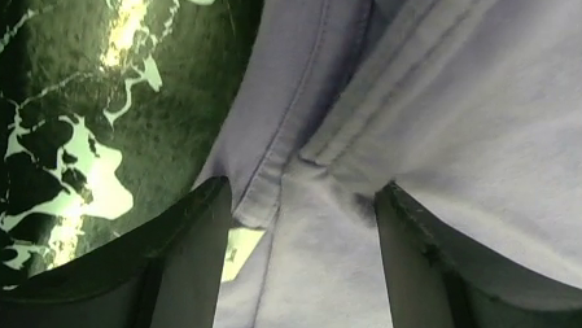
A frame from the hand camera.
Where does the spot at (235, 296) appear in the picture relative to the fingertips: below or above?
The spot at (235, 296) appears below the fingertips in the picture.
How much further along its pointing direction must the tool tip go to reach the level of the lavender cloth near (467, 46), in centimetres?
1.0cm ahead.
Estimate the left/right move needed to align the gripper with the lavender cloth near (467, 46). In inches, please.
1.5in right, roughly.
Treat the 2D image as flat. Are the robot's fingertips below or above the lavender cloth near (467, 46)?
In the 2D image, the robot's fingertips are below the lavender cloth near (467, 46).
